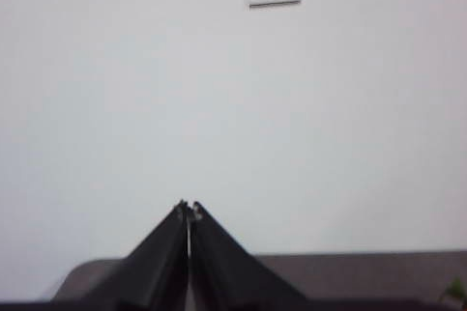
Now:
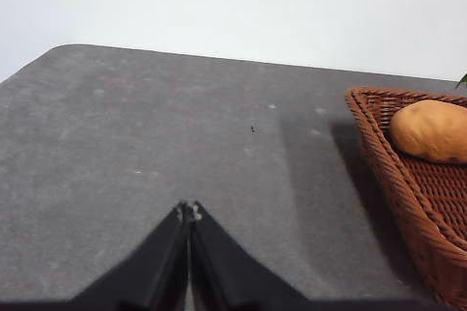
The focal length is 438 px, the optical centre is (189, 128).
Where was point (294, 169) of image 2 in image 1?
out of view
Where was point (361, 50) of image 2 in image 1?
[347, 235]
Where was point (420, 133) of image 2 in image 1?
out of view
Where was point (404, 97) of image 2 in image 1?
out of view
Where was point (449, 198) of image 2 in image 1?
out of view
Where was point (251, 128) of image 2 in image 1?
out of view
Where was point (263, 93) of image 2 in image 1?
hidden
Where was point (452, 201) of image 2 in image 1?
out of view
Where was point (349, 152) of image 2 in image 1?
out of view
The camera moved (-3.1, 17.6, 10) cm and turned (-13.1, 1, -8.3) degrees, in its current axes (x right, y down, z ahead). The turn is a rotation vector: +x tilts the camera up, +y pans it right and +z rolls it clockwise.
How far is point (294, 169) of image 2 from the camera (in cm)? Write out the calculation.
In image 1: out of view, so can't triangulate
Depth: about 44.8 cm
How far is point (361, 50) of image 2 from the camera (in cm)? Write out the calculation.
In image 1: (347, 235)
Lens distortion: small
Corrected for the turn = (347, 235) rotated by (13.1, -1, 8.3) degrees = (324, 153)
Parallax in y = 153 - 50 = 103 px
Pixels from centre = 153 - 128 = 25 px
Depth = (focal length * move down - pixels from centre * move ahead) / parallax = (438 * 17.6 - 25 * 10) / 103 = (7708.8 - 250) / 103 = 7458.8 / 103 = 72.4 cm
